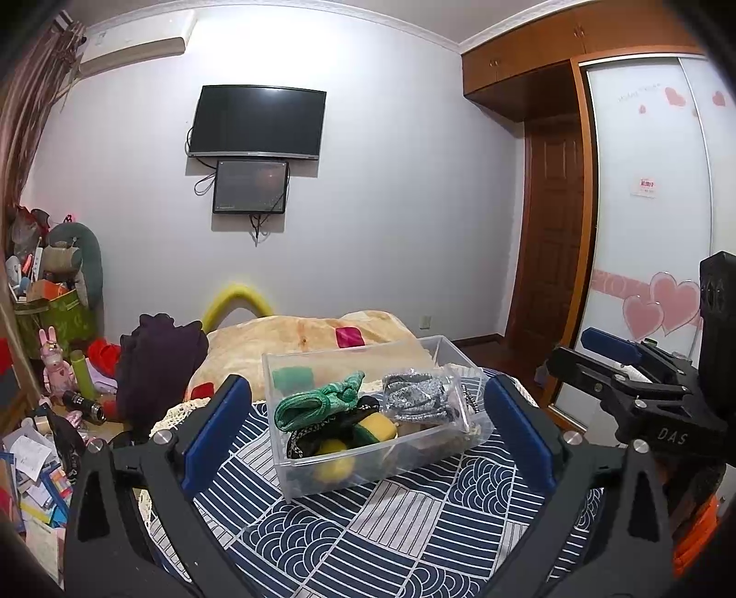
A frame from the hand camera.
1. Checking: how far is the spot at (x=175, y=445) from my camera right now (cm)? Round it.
6 cm.
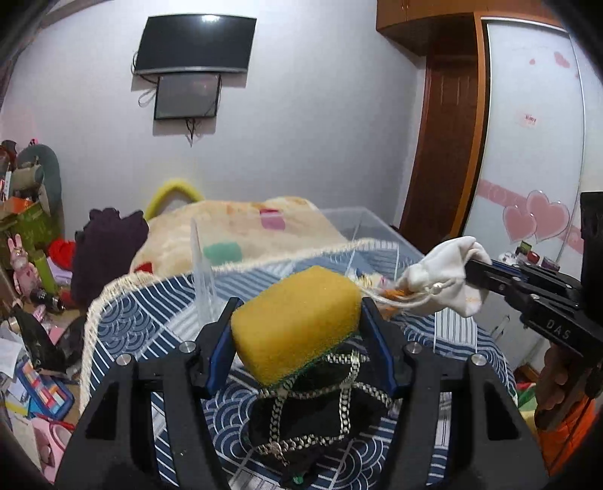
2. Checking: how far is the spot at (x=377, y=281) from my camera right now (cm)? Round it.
29 cm.
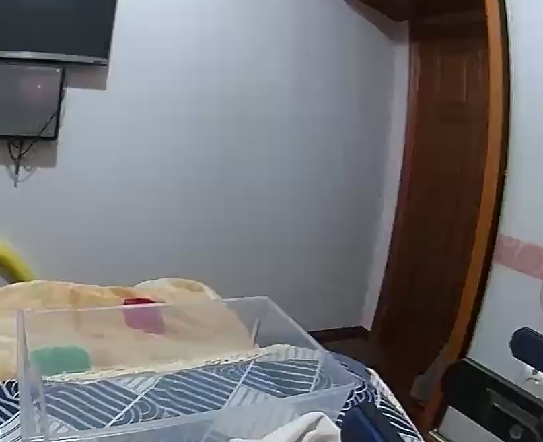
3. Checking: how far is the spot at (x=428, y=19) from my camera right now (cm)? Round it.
223 cm.
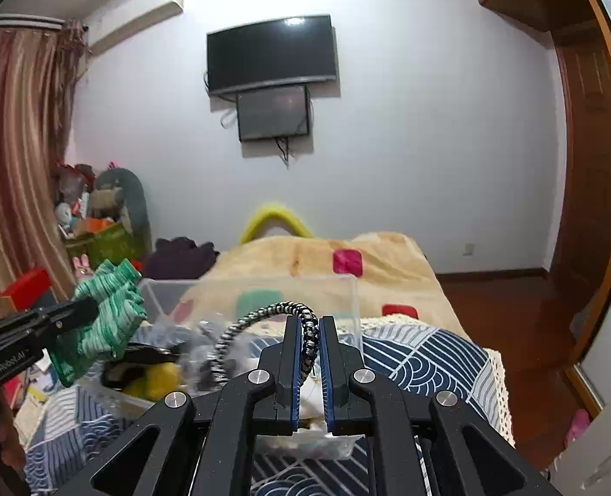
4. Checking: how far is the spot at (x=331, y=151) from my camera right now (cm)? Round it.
144 cm.
